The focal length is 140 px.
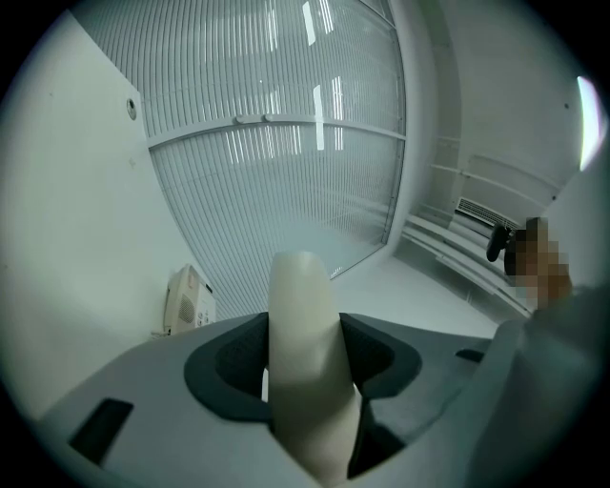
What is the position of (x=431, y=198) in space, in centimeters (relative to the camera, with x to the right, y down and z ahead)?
(184.9, -65.2, 169.5)

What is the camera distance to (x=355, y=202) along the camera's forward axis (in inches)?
38.29

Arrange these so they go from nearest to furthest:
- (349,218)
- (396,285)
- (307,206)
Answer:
(307,206), (349,218), (396,285)

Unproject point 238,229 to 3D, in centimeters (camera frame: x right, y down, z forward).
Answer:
(-30.9, -6.1, 61.7)

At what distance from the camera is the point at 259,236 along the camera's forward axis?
2.275 ft

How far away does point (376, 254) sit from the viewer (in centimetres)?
146.1

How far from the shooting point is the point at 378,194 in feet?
3.602

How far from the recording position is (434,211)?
64.91 inches

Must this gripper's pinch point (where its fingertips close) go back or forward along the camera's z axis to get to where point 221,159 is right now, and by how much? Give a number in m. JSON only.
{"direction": "forward", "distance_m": 0.345}

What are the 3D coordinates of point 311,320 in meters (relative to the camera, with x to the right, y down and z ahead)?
(0.003, 0.050, 0.085)

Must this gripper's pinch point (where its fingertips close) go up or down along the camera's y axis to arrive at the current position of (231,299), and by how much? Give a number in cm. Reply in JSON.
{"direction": "down", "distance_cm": 28.2}

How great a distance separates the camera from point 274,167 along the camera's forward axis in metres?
0.579

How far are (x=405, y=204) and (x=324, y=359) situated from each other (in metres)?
1.781

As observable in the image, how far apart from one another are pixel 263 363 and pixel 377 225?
4.718ft

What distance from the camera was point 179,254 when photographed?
1.283ft

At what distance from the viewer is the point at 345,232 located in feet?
3.442

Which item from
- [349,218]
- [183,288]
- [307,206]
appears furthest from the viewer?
[349,218]

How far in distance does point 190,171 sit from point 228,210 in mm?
215

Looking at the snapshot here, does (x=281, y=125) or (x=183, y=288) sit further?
(x=281, y=125)

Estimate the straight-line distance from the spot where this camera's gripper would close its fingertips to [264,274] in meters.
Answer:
0.760

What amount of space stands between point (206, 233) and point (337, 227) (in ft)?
2.559

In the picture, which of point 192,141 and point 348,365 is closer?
point 348,365

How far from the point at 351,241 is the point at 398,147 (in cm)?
94.2

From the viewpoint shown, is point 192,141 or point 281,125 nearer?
point 192,141

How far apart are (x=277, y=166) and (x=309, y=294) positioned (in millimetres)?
624

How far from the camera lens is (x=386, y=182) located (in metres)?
1.085

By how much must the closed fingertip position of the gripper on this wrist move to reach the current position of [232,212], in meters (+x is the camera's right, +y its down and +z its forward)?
(-0.327, -0.184, 0.459)
